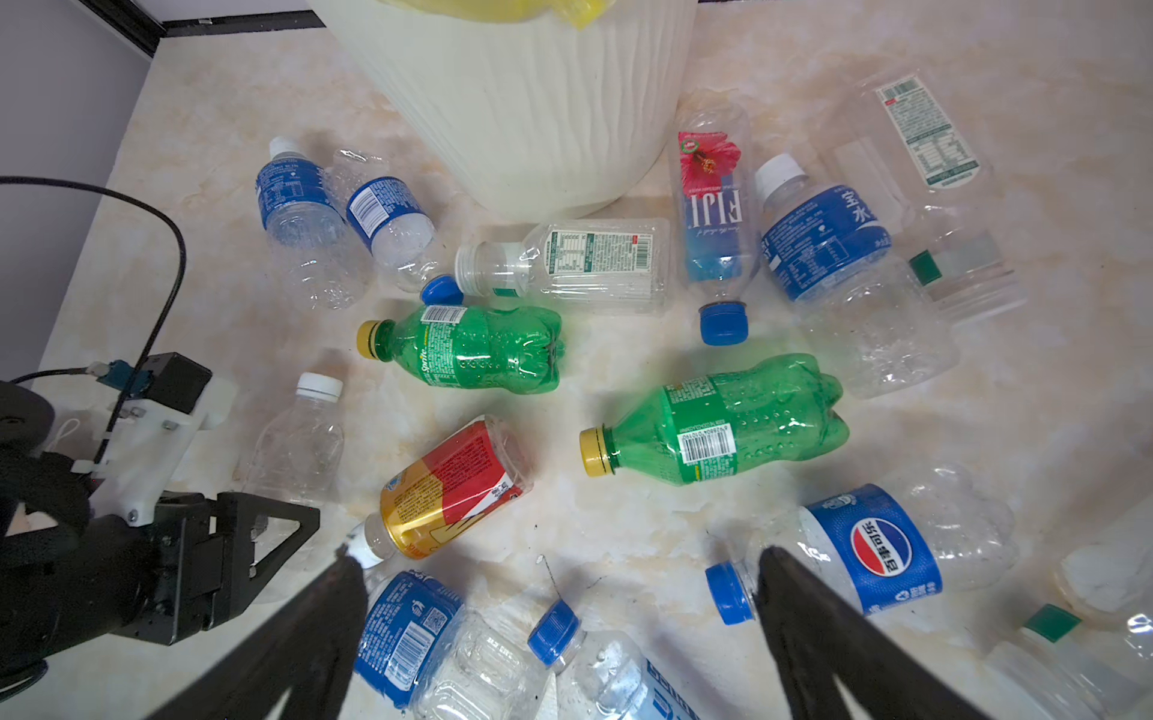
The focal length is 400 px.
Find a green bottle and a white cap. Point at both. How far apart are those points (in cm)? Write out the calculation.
Green bottle: pixel (714, 426), depth ≈ 24.0 cm
White cap: pixel (314, 386), depth ≈ 35.4 cm
Difference in the image plane ≈ 30.7 cm
Depth difference = 35.4 - 24.0 = 11.4 cm
Straight-line distance = √(difference in the image plane² + depth difference²) = √(30.7² + 11.4²) = 32.7 cm
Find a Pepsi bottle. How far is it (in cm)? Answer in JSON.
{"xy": [898, 541], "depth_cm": 21.6}
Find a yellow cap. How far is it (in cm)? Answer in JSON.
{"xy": [594, 451], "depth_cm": 26.5}
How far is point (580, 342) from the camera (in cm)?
32.9
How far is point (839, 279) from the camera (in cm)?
24.9
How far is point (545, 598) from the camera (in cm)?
29.4
